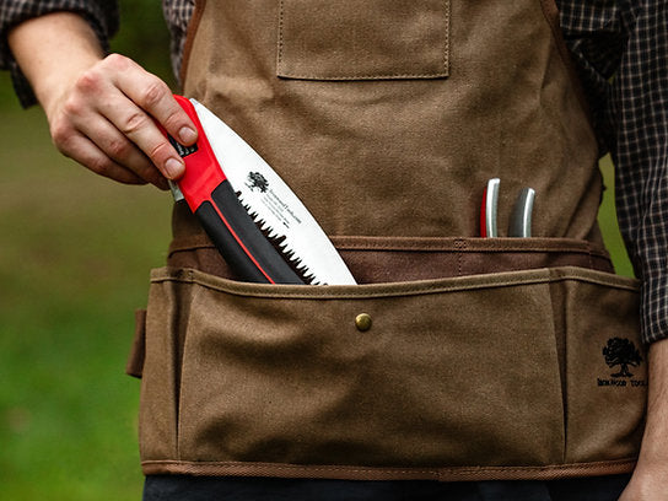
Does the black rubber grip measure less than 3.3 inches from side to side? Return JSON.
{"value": true}

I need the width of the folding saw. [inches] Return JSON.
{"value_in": 3.0}

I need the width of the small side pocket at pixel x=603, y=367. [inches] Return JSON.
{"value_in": 2.6}

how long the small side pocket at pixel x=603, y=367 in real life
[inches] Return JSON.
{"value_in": 6.0}

